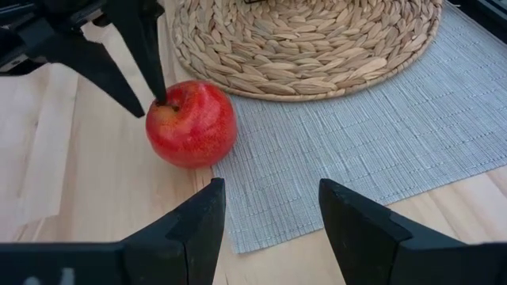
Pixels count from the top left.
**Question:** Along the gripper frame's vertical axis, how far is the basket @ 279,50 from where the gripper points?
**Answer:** Up 53 mm.

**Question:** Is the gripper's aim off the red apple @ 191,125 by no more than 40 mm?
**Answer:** Nope.

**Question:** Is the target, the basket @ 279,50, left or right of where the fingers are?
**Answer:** Right.

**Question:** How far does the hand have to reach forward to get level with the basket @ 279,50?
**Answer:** 248 mm.

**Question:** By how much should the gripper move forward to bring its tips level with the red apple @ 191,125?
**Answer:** 101 mm.

